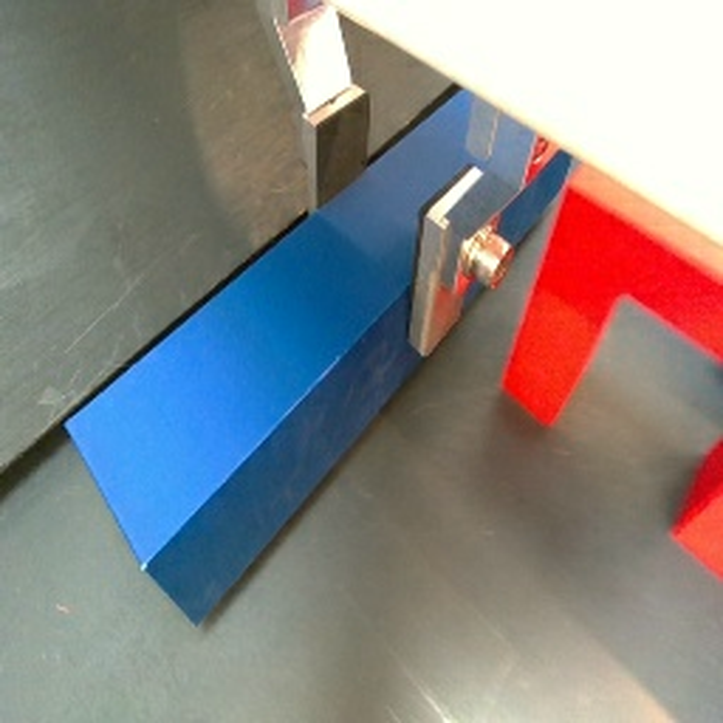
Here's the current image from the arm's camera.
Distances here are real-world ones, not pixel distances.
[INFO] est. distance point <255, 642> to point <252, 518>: 26 mm
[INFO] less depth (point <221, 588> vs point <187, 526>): Point <187, 526>
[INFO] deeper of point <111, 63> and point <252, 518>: Point <111, 63>
